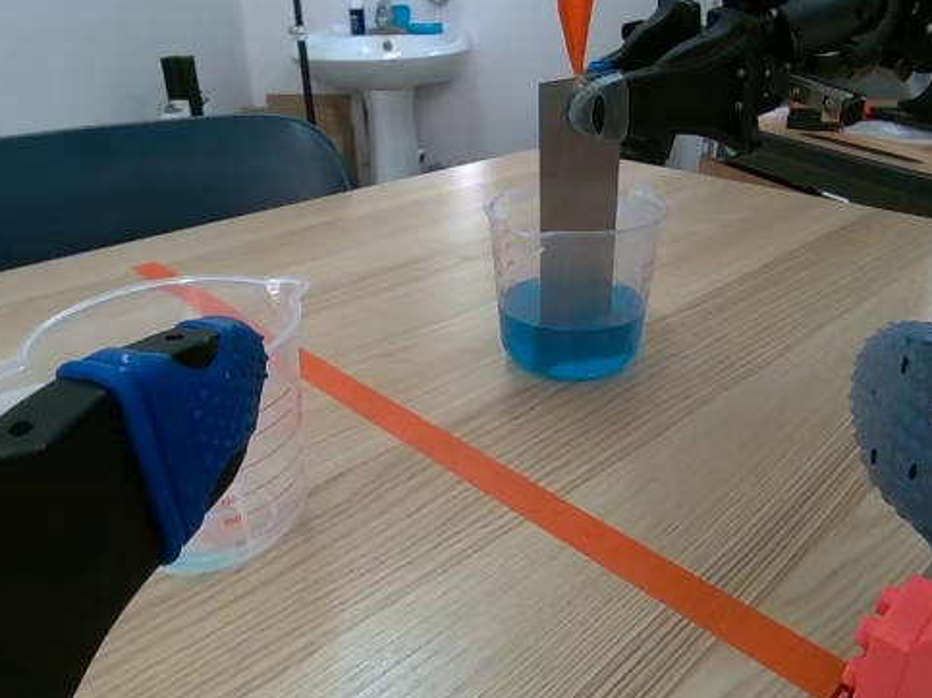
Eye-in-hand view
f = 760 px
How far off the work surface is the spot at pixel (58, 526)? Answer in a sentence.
It's 145 mm up.

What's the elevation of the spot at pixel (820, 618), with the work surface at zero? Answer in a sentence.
Its height is 0 mm.

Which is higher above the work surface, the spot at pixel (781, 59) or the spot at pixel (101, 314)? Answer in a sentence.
The spot at pixel (781, 59) is higher.

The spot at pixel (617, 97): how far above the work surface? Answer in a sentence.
Its height is 141 mm.

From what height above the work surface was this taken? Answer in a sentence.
The camera is at 193 mm.

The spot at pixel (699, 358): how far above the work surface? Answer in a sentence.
Its height is 0 mm.

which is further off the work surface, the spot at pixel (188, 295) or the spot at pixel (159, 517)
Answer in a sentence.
It's the spot at pixel (159, 517).

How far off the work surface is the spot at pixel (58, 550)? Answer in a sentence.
Its height is 143 mm.

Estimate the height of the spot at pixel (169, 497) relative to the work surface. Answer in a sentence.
Its height is 136 mm.

